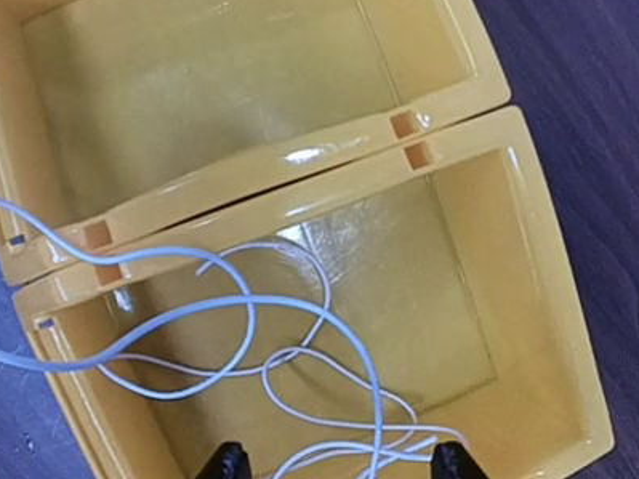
Q: If I'm looking through this camera, how far away is the surface at 192,367? (Unit: centimeters) A rough figure will do.
A: 22
Q: depth of the surface at 466,165
(Unit: centimeters) A rough figure will do.
A: 18
Q: How much extra distance from the camera does the surface at 378,335 have compared with the surface at 538,409? (Unit: centimeters) A rough figure will do.
A: 5
Q: Camera distance of the surface at 343,460? (Unit: centimeters) A rough figure will do.
A: 21
Q: how far away is the surface at 183,112 from the camera in this shot
(Unit: centimeters) A rough figure will do.
A: 21
Q: distance camera the surface at 359,24
(Unit: centimeters) A rough figure will do.
A: 21
